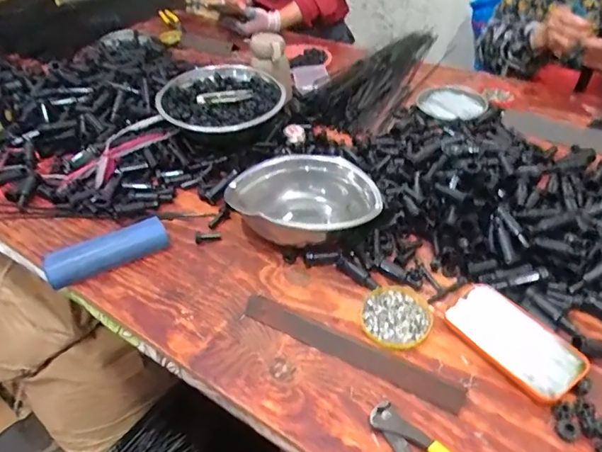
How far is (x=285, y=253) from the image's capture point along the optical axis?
2.130 ft

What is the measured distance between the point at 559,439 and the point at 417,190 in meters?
0.372

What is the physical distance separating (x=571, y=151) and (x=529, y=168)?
11.6cm

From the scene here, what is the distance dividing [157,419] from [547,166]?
3.323 feet

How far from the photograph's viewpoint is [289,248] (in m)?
0.651

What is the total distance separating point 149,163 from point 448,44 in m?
1.551

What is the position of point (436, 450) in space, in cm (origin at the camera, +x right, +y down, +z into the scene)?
(12.8, 21.2, 44.1)

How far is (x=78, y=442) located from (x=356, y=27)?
6.220 feet

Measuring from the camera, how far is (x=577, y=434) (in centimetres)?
45.3

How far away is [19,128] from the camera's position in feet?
3.057

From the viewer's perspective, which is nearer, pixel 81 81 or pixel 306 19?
pixel 81 81

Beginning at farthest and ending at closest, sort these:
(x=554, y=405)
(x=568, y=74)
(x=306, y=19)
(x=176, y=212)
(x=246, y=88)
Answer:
(x=306, y=19), (x=568, y=74), (x=246, y=88), (x=176, y=212), (x=554, y=405)

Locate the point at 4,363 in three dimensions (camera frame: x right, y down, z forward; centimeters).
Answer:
(-65.8, 30.6, 103.5)

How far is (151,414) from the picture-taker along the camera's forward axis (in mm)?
1134

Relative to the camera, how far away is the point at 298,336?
551 mm

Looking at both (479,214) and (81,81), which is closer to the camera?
(479,214)

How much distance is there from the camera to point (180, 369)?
0.553m

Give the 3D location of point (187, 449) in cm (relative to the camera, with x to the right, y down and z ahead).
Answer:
(-25.7, 50.5, 105.5)

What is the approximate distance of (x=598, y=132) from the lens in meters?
0.850

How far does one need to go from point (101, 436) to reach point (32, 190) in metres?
0.668

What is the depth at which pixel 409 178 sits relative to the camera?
72.2cm

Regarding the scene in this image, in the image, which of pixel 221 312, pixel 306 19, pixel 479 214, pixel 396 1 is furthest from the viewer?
pixel 396 1
